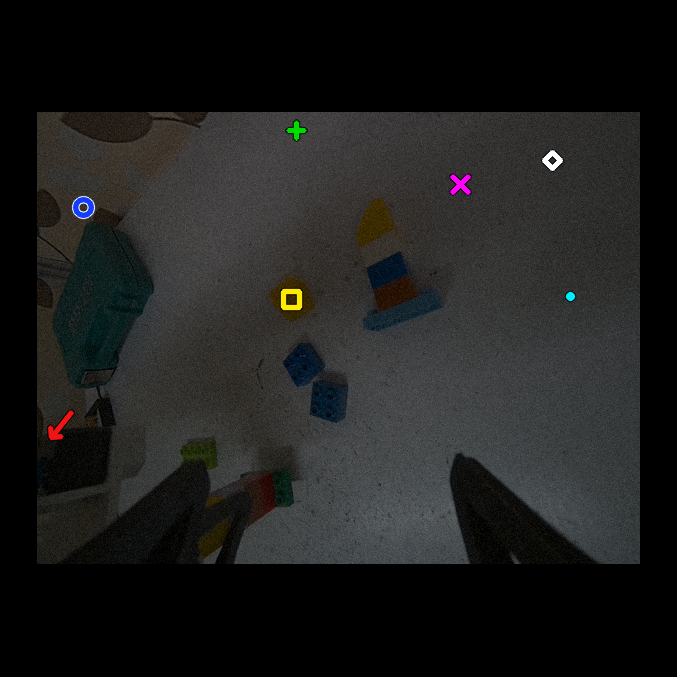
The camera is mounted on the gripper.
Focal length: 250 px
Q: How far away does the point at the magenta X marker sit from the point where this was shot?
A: Roughly 0.227 m
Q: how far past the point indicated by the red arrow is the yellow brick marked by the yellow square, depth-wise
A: Roughly 0.109 m
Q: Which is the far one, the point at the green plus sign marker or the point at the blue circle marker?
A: The point at the blue circle marker
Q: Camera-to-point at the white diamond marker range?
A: Roughly 0.201 m
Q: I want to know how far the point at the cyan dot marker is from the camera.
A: Roughly 0.192 m
